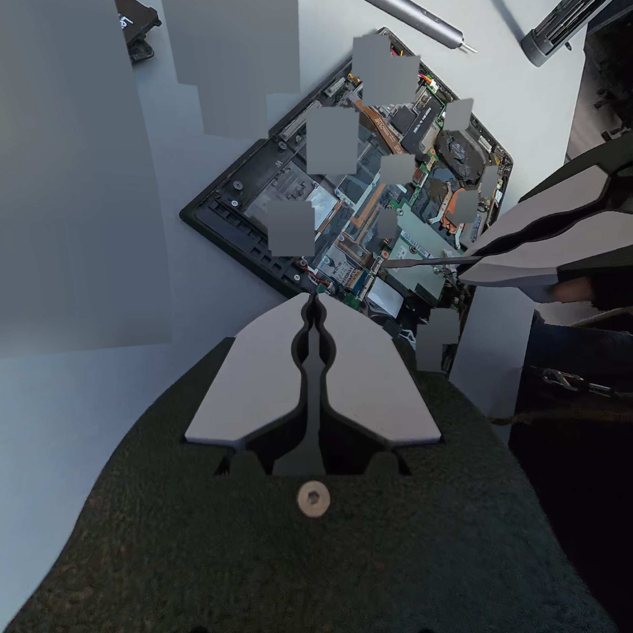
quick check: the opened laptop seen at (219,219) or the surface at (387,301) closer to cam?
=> the opened laptop seen at (219,219)
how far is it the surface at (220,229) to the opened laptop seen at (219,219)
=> about 0.7 cm
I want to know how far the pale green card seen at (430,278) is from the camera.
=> about 22.2 cm
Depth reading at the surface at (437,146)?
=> about 27.0 cm
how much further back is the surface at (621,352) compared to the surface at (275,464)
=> about 9.2 cm
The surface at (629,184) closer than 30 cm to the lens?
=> yes
